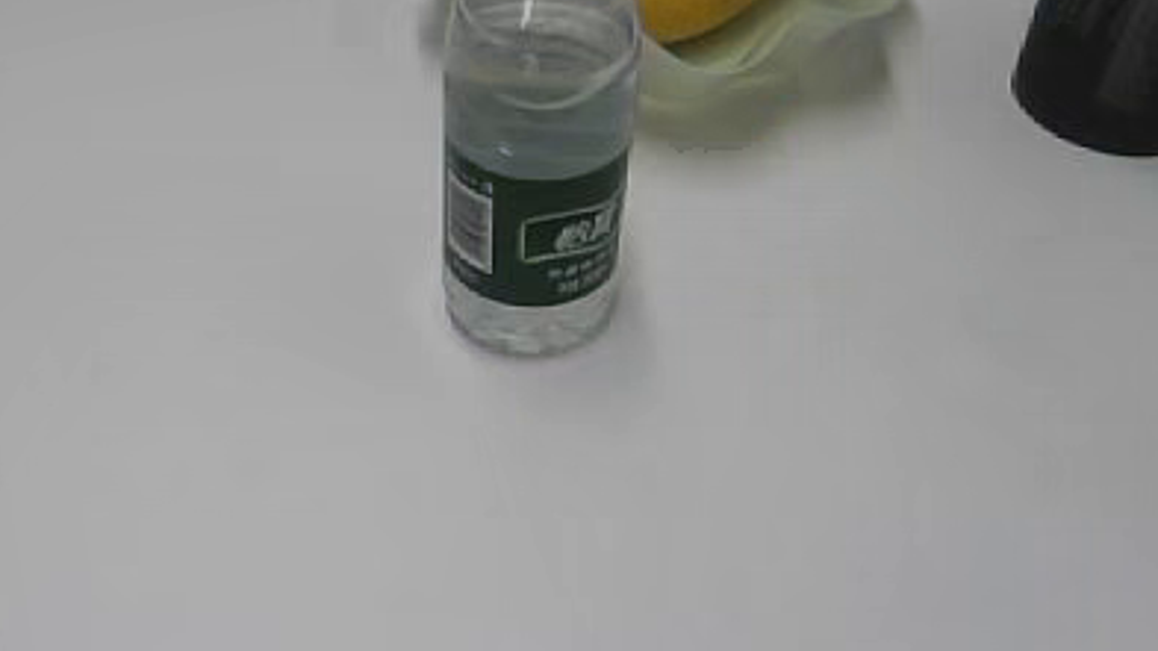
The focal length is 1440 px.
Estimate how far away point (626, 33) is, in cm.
41.1
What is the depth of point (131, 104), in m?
0.576
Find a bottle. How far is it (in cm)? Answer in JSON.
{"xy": [543, 22], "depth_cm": 40.3}
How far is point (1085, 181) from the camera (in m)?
0.545
